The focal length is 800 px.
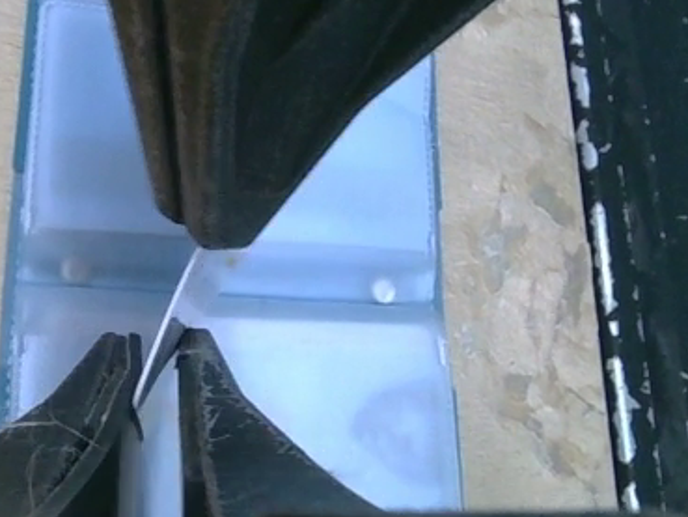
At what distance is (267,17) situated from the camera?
81 millimetres

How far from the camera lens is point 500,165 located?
8.59 inches

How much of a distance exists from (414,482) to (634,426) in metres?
0.070

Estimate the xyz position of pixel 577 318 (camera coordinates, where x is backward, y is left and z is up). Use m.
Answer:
(-0.220, -0.058, -0.015)

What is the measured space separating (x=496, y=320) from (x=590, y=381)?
1.18 inches

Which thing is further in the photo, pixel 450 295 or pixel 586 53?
pixel 586 53

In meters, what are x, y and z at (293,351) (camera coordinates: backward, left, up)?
(-0.177, 0.012, -0.020)

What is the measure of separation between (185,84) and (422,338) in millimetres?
115

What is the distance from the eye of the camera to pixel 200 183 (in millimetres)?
99

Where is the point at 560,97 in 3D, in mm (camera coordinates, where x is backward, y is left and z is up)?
(-230, -58, 44)

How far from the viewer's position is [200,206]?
10.3 cm

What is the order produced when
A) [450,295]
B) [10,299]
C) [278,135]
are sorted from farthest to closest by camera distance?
[450,295]
[10,299]
[278,135]

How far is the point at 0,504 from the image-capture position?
0.068 m

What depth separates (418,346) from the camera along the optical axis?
188mm

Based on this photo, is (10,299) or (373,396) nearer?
(10,299)

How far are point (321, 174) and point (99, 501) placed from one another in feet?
0.360

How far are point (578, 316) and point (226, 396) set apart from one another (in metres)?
0.135

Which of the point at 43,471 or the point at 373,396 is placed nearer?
the point at 43,471

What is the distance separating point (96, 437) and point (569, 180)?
167 mm

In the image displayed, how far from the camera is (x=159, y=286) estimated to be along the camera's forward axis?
16.8 cm

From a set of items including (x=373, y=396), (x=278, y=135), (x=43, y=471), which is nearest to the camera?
(x=43, y=471)

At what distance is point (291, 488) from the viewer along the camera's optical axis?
0.079 metres

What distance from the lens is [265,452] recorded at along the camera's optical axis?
89 millimetres
